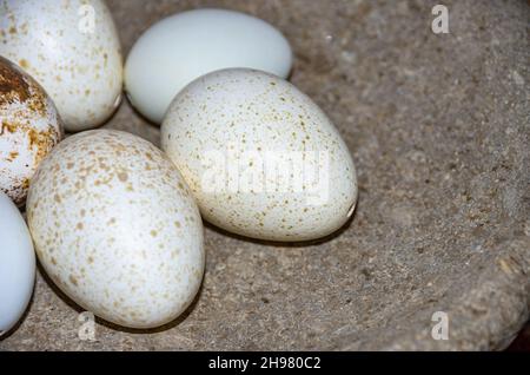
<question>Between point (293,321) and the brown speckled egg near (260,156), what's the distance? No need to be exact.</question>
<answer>2 in.</answer>
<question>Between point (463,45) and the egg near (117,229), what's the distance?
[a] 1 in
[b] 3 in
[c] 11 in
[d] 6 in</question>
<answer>[d]</answer>
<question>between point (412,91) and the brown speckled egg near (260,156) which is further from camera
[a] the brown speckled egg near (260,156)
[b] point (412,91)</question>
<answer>[b]</answer>
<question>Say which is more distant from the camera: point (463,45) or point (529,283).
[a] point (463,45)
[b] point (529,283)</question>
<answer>[a]</answer>
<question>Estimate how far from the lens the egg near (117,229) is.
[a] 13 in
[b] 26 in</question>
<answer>[a]</answer>
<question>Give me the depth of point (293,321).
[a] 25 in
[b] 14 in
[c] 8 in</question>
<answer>[b]</answer>
